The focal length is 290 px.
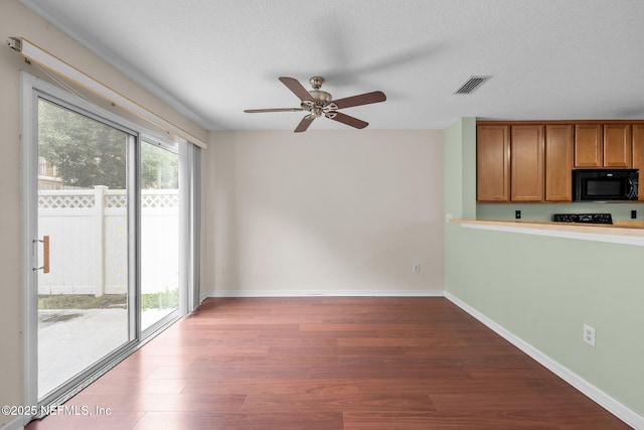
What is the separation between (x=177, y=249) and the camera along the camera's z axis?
11.5 feet

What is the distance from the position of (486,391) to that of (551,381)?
54cm

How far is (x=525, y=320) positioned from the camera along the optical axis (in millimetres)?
2508

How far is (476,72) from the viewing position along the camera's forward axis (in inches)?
96.1

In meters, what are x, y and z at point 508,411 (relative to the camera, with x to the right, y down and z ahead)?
(1.13, 1.19, 1.76)

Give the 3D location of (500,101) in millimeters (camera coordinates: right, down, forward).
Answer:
(1909, -1215, 3113)

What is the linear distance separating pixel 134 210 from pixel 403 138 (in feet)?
11.1

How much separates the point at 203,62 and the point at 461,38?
1.89 m

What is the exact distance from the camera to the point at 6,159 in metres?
1.53

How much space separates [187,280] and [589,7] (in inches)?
163

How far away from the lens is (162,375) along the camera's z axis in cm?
218

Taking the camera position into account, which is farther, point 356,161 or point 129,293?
point 356,161

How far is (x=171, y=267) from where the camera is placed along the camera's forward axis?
341cm

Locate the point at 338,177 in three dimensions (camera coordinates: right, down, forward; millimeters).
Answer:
(236, -530, 4145)

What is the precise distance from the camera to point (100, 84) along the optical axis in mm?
2037

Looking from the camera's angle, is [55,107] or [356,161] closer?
[55,107]

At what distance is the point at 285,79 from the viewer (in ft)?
6.44

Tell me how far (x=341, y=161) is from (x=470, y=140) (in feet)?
5.46

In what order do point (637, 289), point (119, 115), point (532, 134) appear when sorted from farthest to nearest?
point (532, 134), point (119, 115), point (637, 289)

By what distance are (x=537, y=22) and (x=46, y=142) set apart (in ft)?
10.3

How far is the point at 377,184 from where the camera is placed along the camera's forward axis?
4145 millimetres

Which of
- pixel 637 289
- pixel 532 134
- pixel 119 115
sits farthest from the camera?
pixel 532 134
